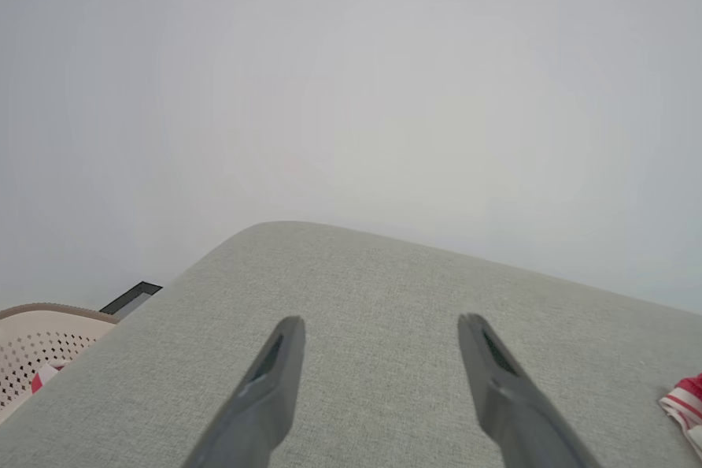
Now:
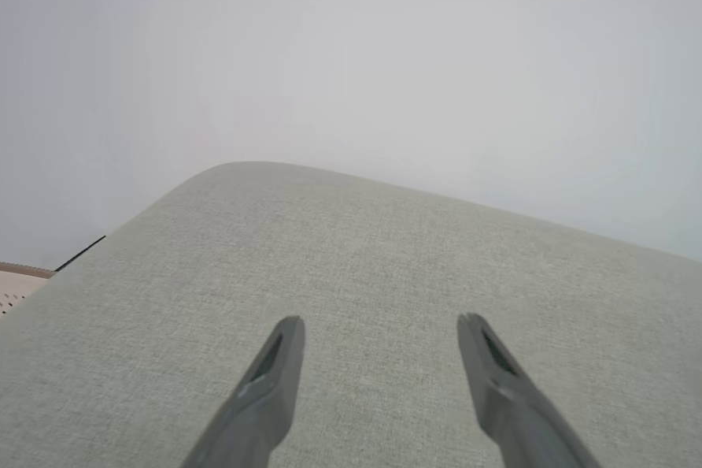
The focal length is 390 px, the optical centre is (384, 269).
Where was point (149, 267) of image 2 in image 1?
[208, 311]
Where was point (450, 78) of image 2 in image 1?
[457, 149]
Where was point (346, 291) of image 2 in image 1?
[370, 334]
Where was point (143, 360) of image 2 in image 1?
[210, 386]
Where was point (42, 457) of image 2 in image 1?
[137, 458]
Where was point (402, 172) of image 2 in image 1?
[415, 228]
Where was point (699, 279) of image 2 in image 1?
[682, 327]
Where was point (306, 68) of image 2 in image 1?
[332, 141]
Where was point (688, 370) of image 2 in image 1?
[664, 405]
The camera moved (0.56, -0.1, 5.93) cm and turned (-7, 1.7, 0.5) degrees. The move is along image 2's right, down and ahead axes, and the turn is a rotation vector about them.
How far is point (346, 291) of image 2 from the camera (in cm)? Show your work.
Match in image 1: (370, 334)
Lens distortion: small
Corrected for the turn = (370, 334) rotated by (7, -1.7, -0.5) degrees = (359, 286)
Parallax in x = 359 - 346 = 13 px
Pixels from centre = 359 - 384 = -25 px
Depth = (focal length * move right - pixels from centre * move ahead) / parallax = (390 * 0.56 - (-25) * 5.93) / 13 = (218.4 - (-148.25)) / 13 = 366.65 / 13 = 28.2 cm
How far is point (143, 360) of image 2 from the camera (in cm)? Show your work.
Match in image 1: (210, 386)
Lens distortion: small
Corrected for the turn = (210, 386) rotated by (7, -1.7, -0.5) degrees = (202, 338)
Parallax in x = 202 - 143 = 59 px
Pixels from centre = 202 - 384 = -182 px
Depth = (focal length * move right - pixels from centre * move ahead) / parallax = (390 * 0.56 - (-182) * 5.93) / 59 = (218.4 - (-1079.26)) / 59 = 1297.66 / 59 = 22.0 cm
